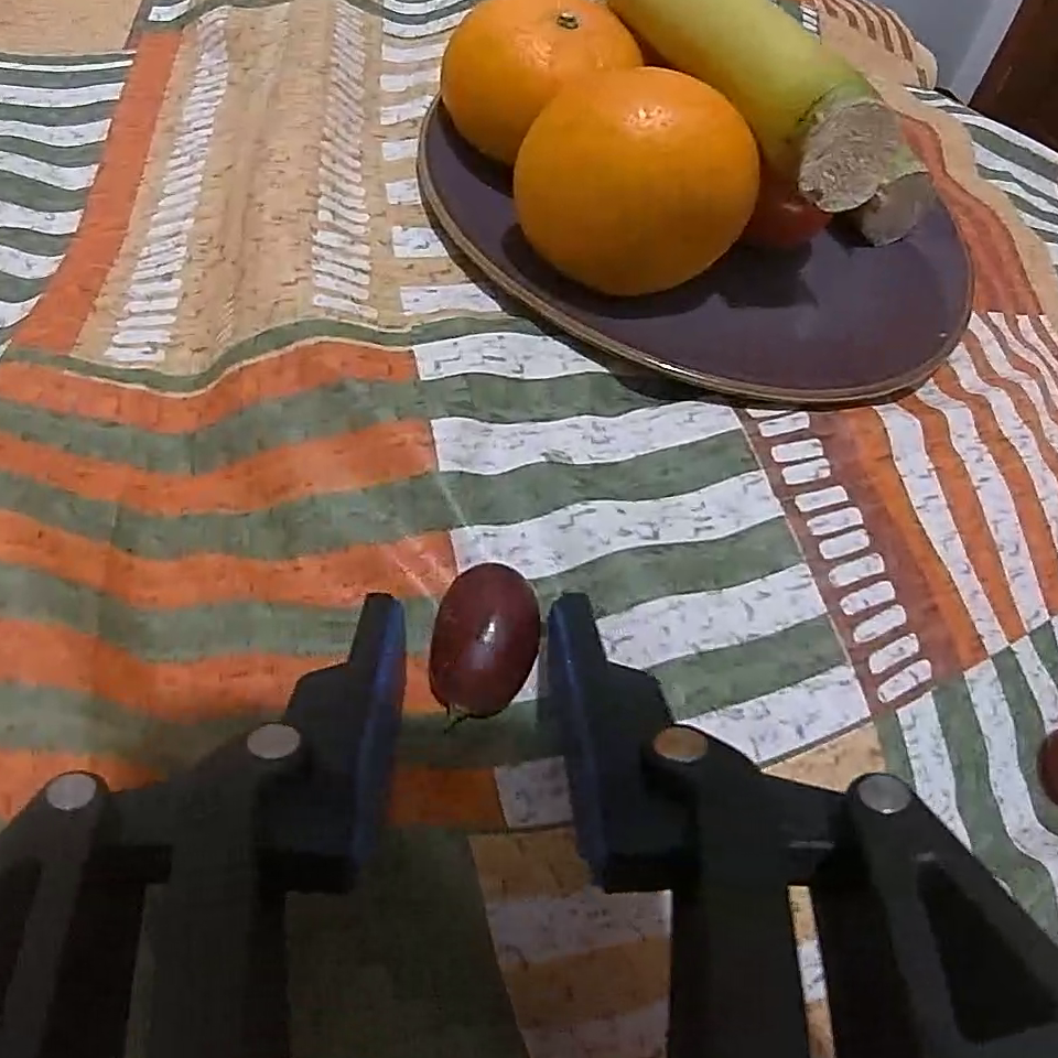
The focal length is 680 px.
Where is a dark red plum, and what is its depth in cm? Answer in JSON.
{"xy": [483, 654], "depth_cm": 11.1}
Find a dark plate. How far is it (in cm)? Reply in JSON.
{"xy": [811, 328], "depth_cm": 17.8}
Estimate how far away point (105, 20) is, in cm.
23.0
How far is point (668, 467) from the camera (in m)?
0.146
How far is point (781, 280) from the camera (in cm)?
19.2
